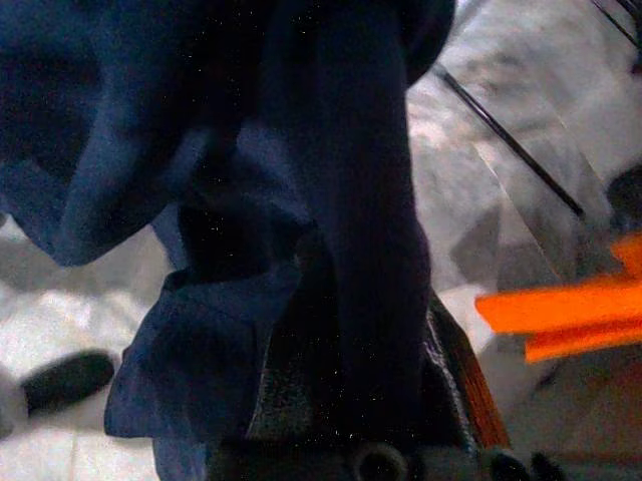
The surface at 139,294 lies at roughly 63.8 cm from the camera.
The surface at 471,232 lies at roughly 86.0 cm from the camera.
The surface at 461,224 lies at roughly 85.7 cm from the camera.
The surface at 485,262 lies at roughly 85.1 cm from the camera.
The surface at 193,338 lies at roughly 13.6 cm from the camera.
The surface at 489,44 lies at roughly 103.8 cm from the camera.
